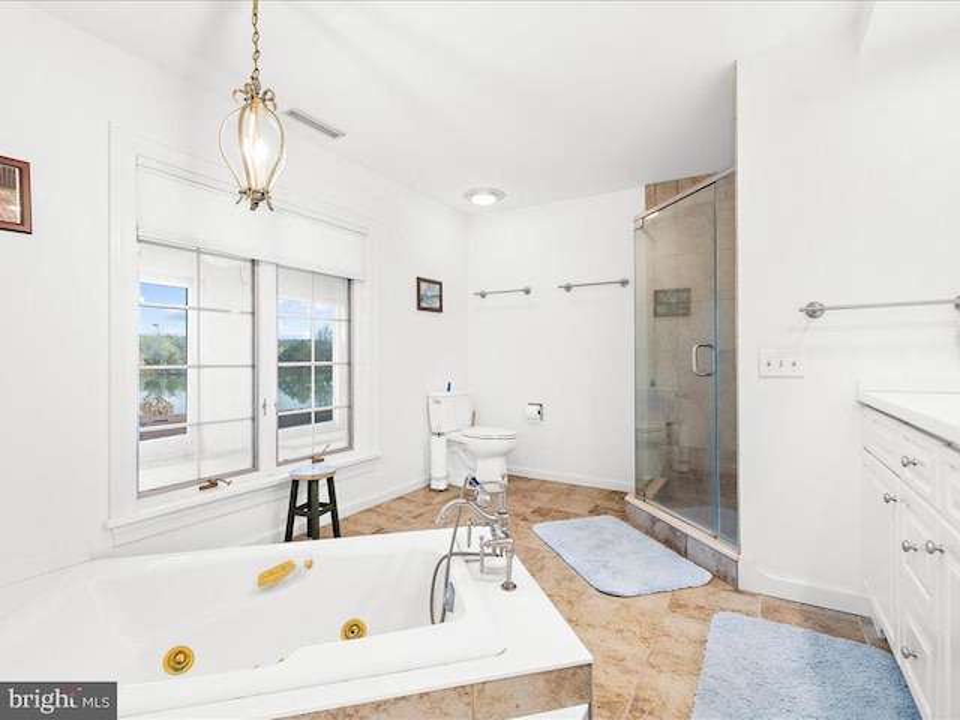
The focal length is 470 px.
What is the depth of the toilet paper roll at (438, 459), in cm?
372.5
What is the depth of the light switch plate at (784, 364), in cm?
206.1
